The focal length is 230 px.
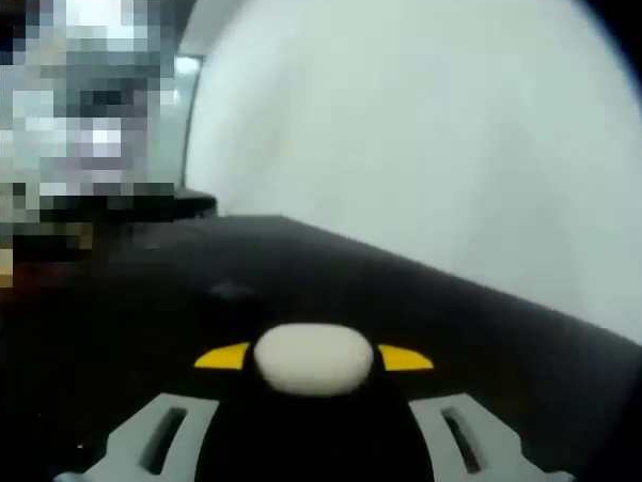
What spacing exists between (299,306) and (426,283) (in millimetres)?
187

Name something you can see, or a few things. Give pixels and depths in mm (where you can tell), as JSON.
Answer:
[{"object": "white oval charging case", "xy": [314, 362]}, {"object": "black table", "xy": [421, 307], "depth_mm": 226}]

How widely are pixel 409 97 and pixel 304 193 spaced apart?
0.376 meters

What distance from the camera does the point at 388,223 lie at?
43.9 cm

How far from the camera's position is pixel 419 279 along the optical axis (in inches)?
12.07

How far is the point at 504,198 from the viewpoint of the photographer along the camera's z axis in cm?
25.9

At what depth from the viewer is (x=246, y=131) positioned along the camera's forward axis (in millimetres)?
858

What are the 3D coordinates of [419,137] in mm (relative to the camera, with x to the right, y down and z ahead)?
(181, -190, 357)

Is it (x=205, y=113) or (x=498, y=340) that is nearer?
(x=498, y=340)

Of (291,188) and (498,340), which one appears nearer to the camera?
(498,340)

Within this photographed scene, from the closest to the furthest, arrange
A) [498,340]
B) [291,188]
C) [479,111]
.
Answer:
[498,340] < [479,111] < [291,188]

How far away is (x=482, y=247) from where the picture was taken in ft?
0.982

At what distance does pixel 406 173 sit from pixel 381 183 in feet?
0.196

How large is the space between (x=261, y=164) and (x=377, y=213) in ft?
1.698

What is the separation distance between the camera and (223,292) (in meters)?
0.183

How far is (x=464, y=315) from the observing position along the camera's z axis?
206mm

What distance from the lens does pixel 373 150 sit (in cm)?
43.9

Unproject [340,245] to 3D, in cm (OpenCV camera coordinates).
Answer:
(3.8, 0.8, 45.1)
